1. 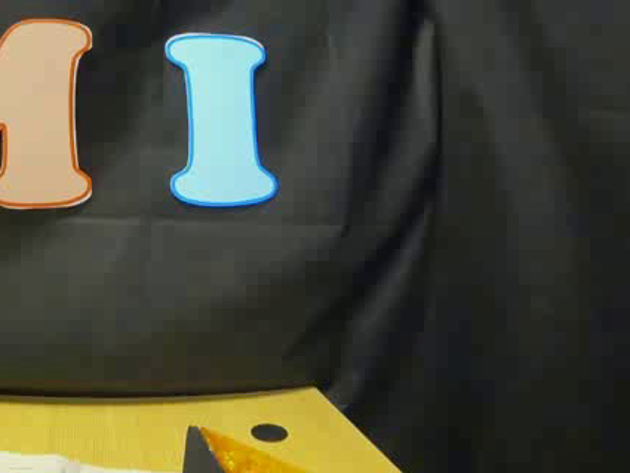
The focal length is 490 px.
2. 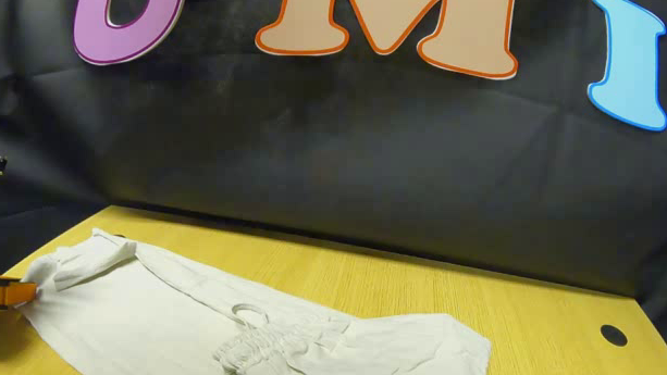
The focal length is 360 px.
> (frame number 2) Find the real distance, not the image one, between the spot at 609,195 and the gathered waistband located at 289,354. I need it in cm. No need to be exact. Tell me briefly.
Just about 55 centimeters.
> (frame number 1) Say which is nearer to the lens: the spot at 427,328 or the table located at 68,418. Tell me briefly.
The table located at 68,418 is closest.
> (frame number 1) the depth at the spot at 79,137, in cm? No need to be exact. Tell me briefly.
Depth: 49 centimeters.
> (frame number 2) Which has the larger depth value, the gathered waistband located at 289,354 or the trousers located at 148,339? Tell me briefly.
the trousers
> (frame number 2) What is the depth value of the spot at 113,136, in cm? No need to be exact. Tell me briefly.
Close to 58 centimeters.
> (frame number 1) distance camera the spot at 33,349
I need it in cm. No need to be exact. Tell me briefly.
The camera is 52 centimeters from the spot at 33,349.
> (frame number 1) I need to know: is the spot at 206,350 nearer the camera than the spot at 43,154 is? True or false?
false
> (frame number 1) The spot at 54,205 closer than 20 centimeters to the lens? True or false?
false
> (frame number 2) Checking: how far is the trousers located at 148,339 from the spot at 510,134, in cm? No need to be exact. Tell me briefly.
My estimate is 59 centimeters.
